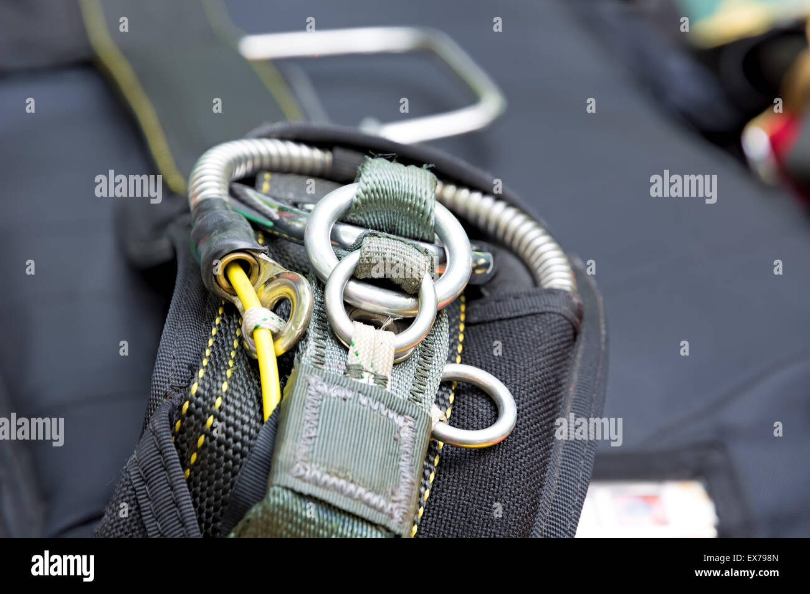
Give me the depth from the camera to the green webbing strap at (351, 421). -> approximately 298 mm
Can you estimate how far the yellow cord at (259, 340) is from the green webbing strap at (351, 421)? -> approximately 37 mm
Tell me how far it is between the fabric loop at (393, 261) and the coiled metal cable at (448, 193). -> approximately 68 mm
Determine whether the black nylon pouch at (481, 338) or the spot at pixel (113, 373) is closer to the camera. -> the black nylon pouch at (481, 338)
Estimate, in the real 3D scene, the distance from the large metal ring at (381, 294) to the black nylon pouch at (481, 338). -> approximately 56 mm
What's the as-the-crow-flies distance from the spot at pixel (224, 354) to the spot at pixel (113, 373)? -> approximately 114 mm
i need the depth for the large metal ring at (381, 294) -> approximately 317 mm
